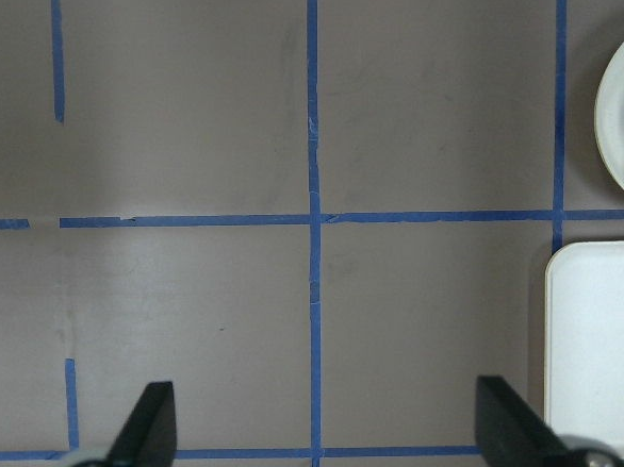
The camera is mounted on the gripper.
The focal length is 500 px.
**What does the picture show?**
It shows a gripper's view of a flat surface with blue tape lines and two partly visible white objects on the right.

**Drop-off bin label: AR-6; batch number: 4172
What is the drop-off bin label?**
AR-6

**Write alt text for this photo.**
A grey-brown surface marked with a grid of blue tape, with white items along the right edge and dark gripper fingers at the bottom.

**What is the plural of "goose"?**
Geese

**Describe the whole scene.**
The camera looks down on a plain grey-brown surface divided by lines of blue tape. Two white objects, one rounded and one with straight sides and a rounded corner, are cut off by the right edge. Two dark gripper fingers show at the bottom.

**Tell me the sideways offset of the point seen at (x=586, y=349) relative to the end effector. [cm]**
Right by 28.5 cm

